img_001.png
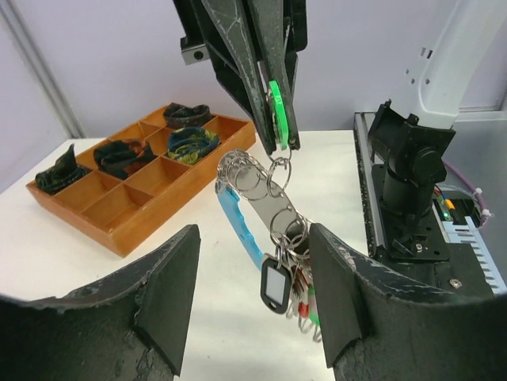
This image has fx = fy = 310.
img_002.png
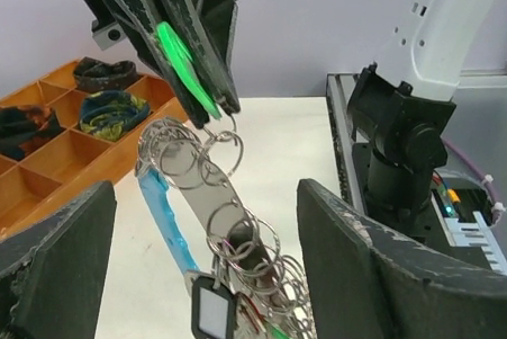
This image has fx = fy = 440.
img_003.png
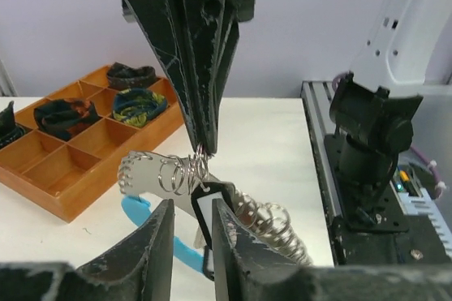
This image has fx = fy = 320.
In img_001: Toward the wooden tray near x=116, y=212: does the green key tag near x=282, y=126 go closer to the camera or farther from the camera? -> farther
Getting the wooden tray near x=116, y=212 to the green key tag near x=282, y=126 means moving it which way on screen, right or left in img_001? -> right
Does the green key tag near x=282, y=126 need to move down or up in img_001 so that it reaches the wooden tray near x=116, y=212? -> down
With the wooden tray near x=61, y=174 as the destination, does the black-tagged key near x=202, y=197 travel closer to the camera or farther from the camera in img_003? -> farther
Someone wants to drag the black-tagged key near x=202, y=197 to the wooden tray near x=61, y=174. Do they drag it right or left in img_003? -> left
